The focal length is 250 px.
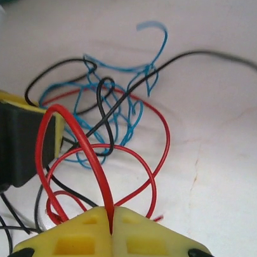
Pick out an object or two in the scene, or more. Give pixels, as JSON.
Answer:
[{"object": "thin red wire", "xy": [90, 158]}]

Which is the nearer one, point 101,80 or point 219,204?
point 219,204

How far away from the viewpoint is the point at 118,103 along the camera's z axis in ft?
0.75

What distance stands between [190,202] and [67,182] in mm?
117

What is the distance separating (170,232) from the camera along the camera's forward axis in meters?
0.07

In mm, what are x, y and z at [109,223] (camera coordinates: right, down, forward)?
(-6, 30, 78)

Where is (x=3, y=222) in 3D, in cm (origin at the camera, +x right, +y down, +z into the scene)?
(-12.8, 9.7, 24.4)

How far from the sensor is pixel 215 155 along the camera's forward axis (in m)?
0.23

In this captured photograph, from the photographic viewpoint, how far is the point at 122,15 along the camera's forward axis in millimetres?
245

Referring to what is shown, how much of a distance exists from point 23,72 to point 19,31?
0.05 metres

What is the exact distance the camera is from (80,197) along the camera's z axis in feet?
0.78

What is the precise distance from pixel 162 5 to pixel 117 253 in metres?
0.23

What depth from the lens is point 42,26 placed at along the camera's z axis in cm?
25.7

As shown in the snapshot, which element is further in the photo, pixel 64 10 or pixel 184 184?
pixel 64 10

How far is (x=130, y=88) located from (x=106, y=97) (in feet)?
0.08

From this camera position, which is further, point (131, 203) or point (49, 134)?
point (131, 203)

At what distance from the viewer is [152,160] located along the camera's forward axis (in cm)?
23.3

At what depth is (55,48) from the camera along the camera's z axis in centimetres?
25.3
